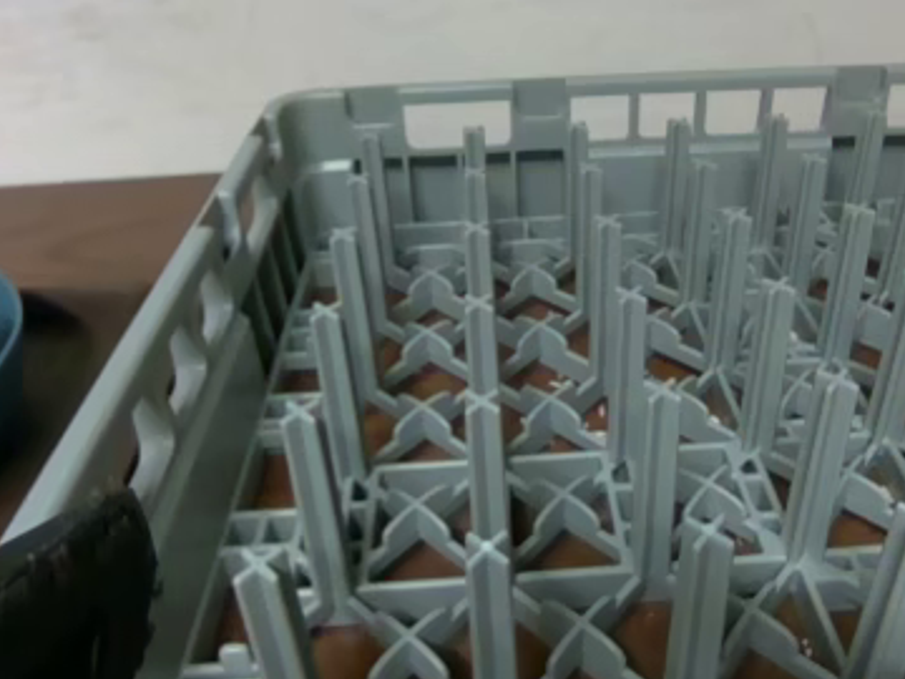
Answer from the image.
**teleop check: sideways distance from claw to the grey rack at (619, 391) in m?**
About 0.029 metres to the right, I think.

**How much reach is still needed along the approach axis to get level with the grey rack at (619, 391) in m?**
That'd be 0.187 metres.

